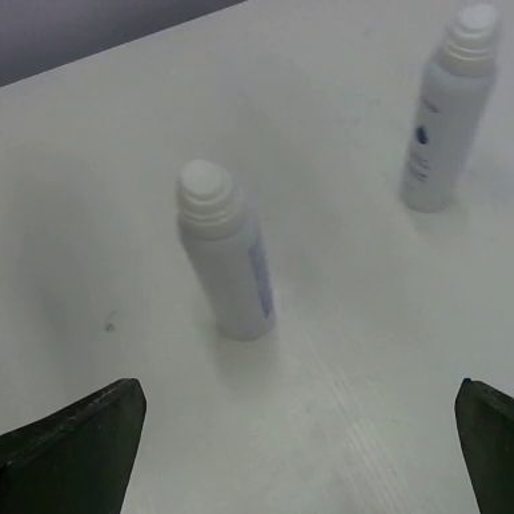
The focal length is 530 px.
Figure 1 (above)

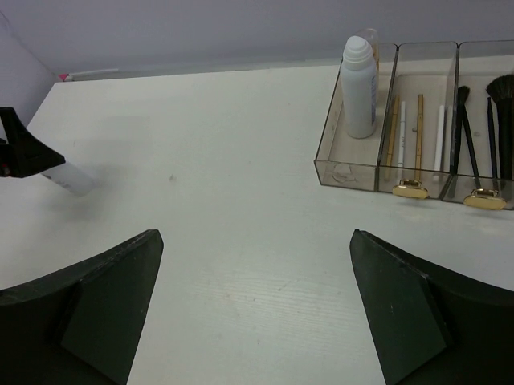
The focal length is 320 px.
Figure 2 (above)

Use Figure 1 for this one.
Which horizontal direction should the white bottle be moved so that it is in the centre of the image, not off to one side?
left
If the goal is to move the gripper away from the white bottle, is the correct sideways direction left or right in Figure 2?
left
